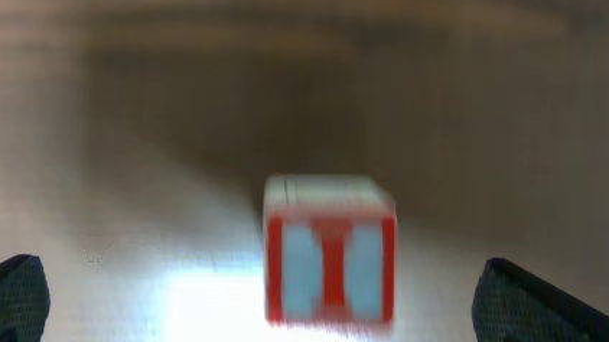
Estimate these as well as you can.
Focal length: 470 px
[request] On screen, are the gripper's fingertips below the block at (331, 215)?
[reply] Yes.
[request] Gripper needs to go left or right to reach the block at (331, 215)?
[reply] Right.
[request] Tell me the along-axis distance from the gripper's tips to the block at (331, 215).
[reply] 0.6 inches.
